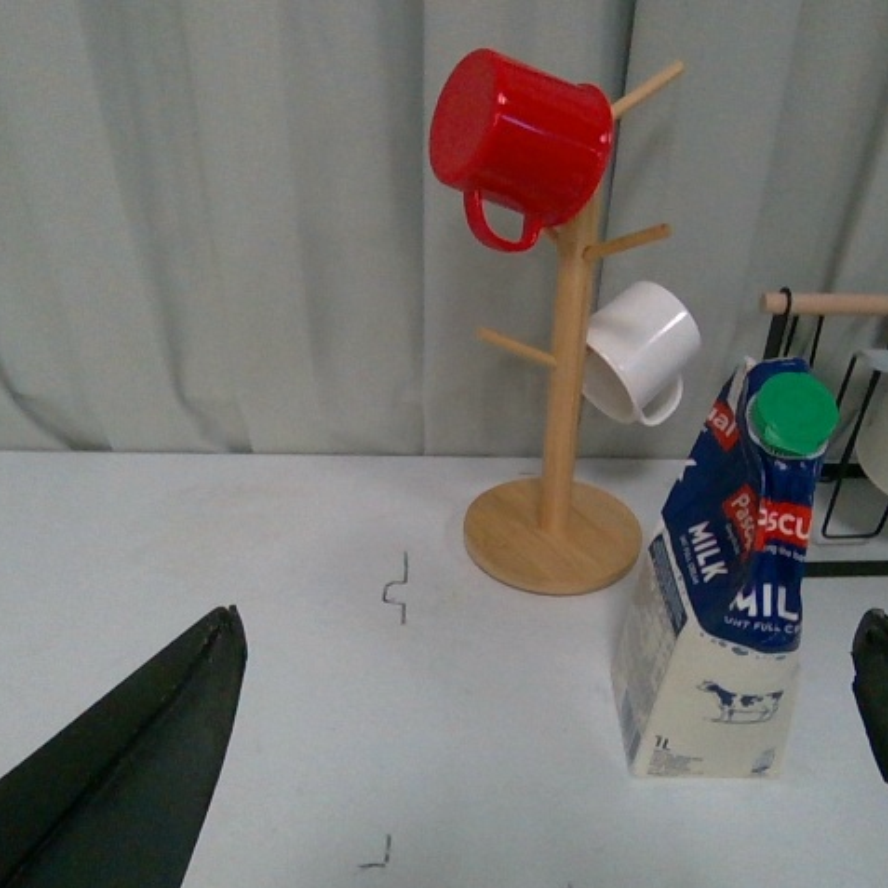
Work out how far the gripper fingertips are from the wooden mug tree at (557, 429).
approximately 37.9 centimeters
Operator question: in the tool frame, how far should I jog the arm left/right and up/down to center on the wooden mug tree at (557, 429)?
right by 5.0 centimeters, down by 15.3 centimeters
